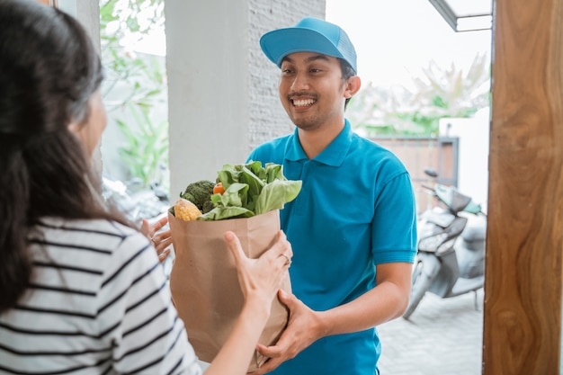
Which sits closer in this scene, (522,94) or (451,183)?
(522,94)

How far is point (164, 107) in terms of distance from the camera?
856cm

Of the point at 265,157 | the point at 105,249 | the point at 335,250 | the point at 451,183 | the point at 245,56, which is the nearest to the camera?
the point at 105,249

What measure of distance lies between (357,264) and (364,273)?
4 centimetres

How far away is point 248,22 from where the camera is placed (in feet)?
7.92

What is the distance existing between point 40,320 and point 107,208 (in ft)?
0.62

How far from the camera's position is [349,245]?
1360mm

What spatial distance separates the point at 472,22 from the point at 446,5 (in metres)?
0.51

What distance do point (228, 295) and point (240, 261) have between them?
11 centimetres

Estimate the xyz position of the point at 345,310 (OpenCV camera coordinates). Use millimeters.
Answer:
(156, 300, 1219)

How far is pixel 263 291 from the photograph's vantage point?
0.98 metres

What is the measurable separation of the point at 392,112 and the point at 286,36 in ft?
29.9

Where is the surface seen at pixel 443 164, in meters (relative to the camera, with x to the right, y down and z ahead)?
(2.66, -0.38, 8.23)

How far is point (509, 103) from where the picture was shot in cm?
108

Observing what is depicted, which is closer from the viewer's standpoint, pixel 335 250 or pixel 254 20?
pixel 335 250

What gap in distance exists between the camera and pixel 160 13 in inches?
201

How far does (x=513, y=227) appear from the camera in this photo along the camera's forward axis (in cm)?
110

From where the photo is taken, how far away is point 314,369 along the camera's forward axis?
138 cm

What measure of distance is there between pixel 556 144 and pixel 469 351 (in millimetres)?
3276

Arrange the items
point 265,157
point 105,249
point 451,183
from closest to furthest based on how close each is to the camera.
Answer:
1. point 105,249
2. point 265,157
3. point 451,183

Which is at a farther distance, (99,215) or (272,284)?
(272,284)

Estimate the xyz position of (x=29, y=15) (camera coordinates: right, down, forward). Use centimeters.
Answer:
(-35, -24, 69)

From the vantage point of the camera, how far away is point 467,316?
4.67 m
